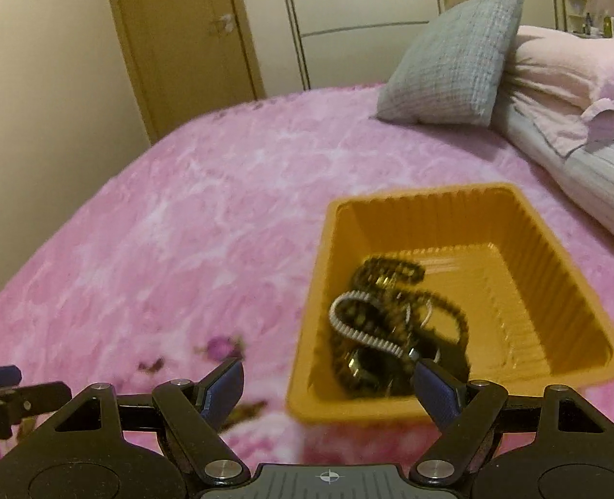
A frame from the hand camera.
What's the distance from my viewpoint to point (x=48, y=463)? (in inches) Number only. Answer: 1.8
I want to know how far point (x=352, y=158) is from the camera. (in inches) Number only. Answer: 26.9
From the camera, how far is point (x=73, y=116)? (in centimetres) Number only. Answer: 167.0
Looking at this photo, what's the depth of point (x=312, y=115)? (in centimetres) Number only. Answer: 103.3
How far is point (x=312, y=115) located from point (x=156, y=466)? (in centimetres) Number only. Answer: 107.6
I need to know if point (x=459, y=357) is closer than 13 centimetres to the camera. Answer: no
